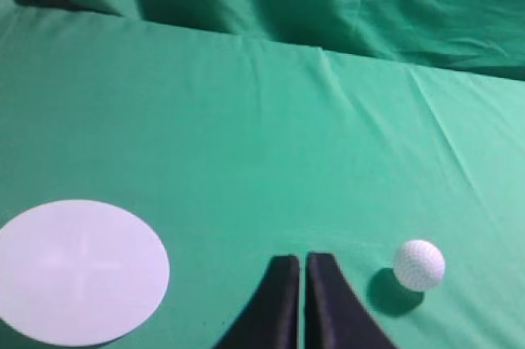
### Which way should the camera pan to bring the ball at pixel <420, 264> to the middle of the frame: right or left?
right

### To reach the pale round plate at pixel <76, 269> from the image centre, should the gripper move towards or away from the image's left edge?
towards

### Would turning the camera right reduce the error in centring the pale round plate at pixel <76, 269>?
no

